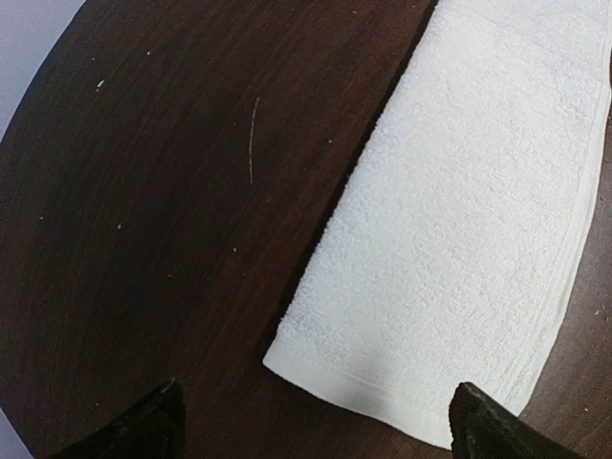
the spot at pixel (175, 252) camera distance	17.5 cm
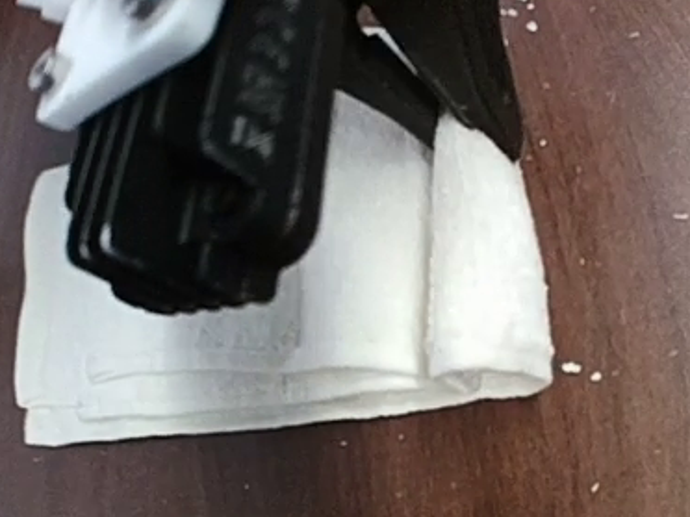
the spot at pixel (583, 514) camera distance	14.1 cm
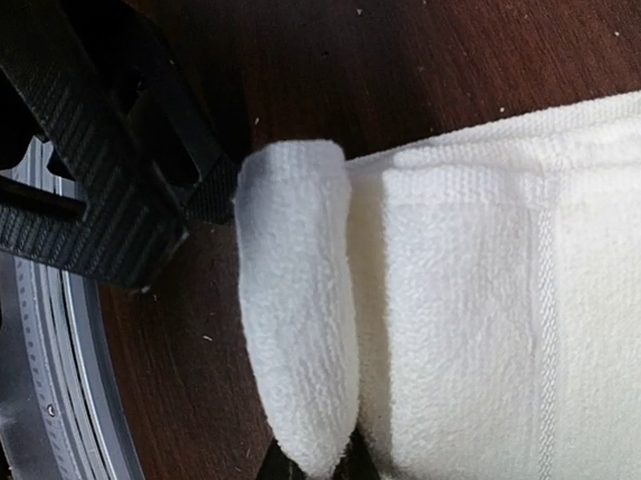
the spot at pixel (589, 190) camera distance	6.3 cm
